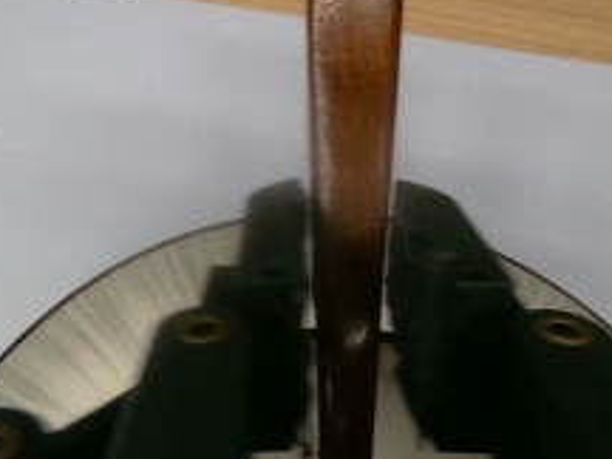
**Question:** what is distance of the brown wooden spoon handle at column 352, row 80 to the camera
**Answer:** 8.1 centimeters

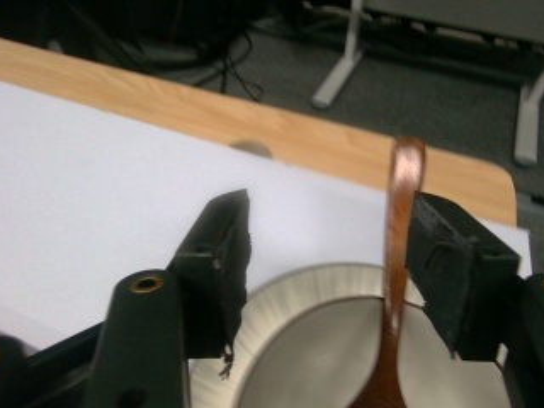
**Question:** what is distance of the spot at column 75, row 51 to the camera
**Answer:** 147.8 centimeters

